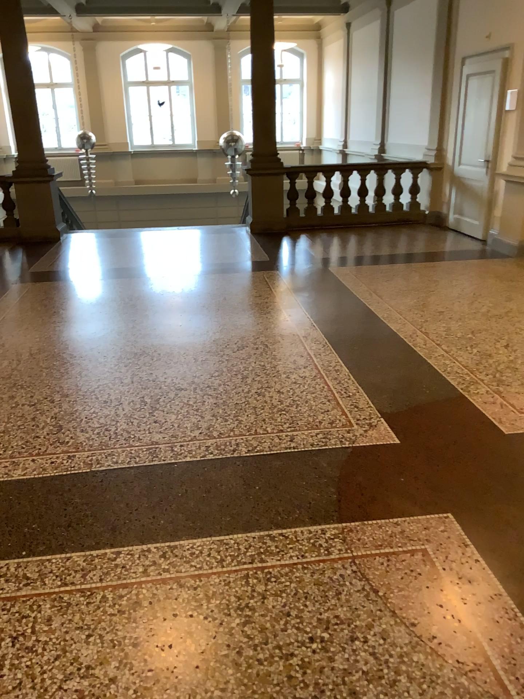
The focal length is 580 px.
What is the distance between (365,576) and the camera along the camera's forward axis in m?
2.02

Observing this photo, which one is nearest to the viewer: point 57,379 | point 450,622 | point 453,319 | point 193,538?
point 450,622

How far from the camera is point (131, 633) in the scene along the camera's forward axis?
181cm

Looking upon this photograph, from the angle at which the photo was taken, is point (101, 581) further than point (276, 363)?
No

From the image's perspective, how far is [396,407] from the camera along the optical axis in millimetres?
3227

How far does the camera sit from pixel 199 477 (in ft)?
8.57

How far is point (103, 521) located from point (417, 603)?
1223mm

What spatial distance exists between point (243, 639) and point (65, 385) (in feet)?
7.30

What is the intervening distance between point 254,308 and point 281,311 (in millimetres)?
245

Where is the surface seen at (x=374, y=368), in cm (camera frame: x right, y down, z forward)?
(73, 17, 373)

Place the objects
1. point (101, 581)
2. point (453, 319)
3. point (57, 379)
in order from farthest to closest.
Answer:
point (453, 319) → point (57, 379) → point (101, 581)

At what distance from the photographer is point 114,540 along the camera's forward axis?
221cm

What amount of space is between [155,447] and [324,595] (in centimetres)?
122

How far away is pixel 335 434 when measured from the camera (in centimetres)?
295

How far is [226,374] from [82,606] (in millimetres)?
1928

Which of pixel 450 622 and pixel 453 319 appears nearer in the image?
pixel 450 622

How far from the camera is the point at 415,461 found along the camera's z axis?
2699mm

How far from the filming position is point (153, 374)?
3.70m

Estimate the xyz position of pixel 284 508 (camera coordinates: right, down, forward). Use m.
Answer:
(0.09, 0.68, 2.39)

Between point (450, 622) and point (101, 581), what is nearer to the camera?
point (450, 622)

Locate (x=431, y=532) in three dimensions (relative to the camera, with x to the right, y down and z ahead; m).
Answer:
(0.65, 0.73, 2.23)

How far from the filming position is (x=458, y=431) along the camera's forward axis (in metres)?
2.95

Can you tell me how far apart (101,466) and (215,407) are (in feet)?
2.54
